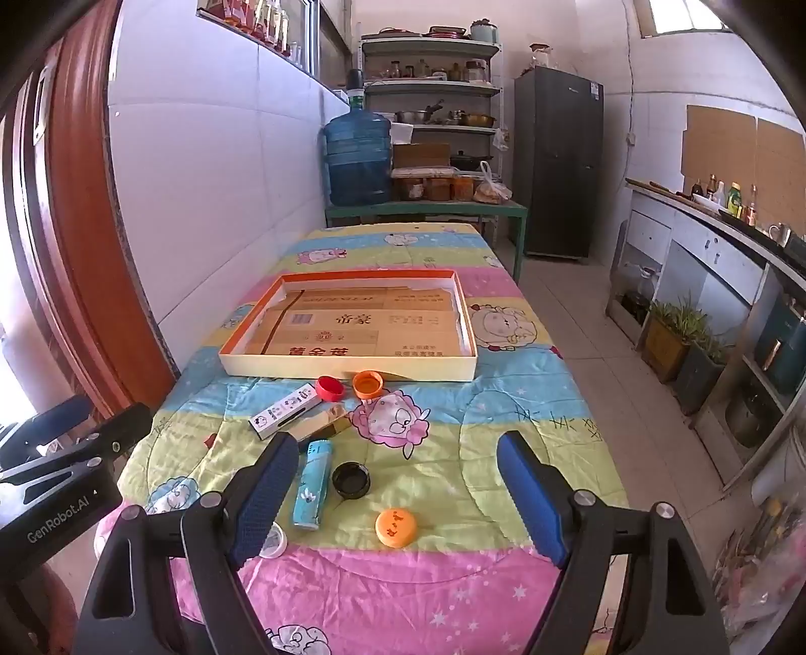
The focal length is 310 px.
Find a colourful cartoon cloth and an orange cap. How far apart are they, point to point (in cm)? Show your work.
Colourful cartoon cloth: at (504, 403), depth: about 30.2 cm
Orange cap: at (368, 384), depth: about 32.3 cm
Gap across the image: about 14.2 cm
Depth gap = 32.3 - 30.2 = 2.1 cm
Straight-line distance = sqrt(gap across the image^2 + depth gap^2) = sqrt(14.2^2 + 2.1^2) = 14.4 cm
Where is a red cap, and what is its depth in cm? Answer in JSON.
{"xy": [330, 388], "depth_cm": 30.5}
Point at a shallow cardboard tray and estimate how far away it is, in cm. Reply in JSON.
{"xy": [348, 364], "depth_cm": 32.3}
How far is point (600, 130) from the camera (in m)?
1.425
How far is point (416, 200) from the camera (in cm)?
116.2
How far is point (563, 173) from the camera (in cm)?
169.5
